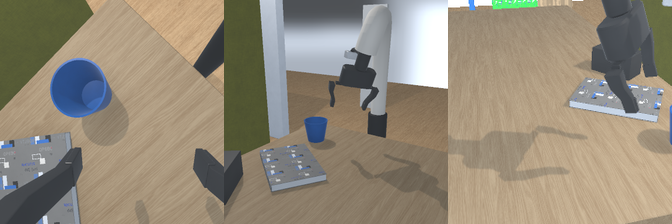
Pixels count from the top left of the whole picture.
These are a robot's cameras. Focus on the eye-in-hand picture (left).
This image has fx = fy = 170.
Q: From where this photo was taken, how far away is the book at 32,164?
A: 328 mm.
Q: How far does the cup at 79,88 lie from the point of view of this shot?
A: 317 mm.
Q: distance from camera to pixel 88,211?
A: 316 mm.
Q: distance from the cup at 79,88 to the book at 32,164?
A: 168 mm.
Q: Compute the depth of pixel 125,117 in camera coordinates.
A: 304 mm.
